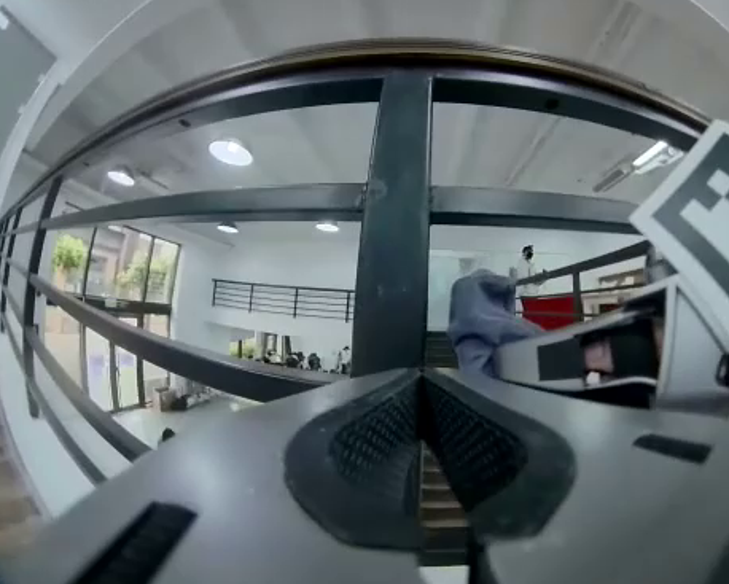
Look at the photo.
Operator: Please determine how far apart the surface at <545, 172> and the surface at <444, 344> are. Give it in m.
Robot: 4.547
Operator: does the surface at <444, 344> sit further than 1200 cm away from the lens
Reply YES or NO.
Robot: NO
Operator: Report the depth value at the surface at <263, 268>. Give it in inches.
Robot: 297.8
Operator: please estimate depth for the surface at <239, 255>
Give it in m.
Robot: 7.819
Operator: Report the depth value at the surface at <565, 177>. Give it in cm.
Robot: 362.5
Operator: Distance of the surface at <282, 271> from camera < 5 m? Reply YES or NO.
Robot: NO
